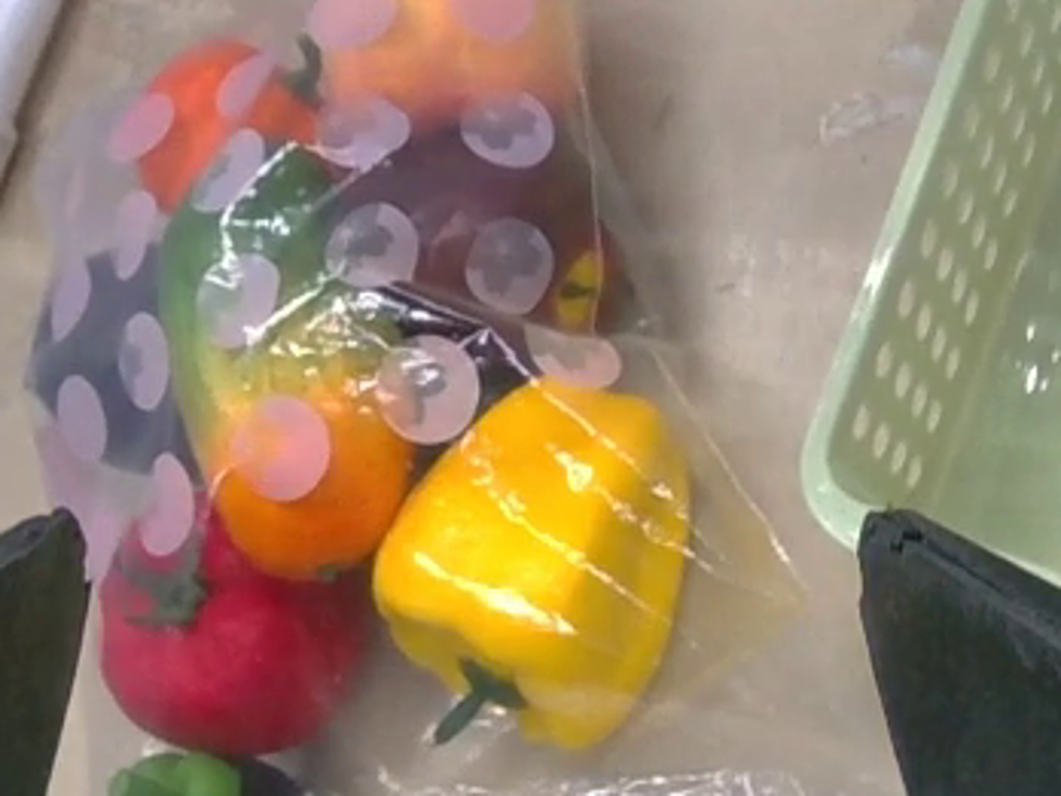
For a person facing the camera, which one is on their left, the red tomato at pixel 233,641 or the pepper at pixel 532,562?

the pepper

To push the red tomato at pixel 233,641 off the nearer of the photo's left and right edges, which side of it do I poke, right or left?

right

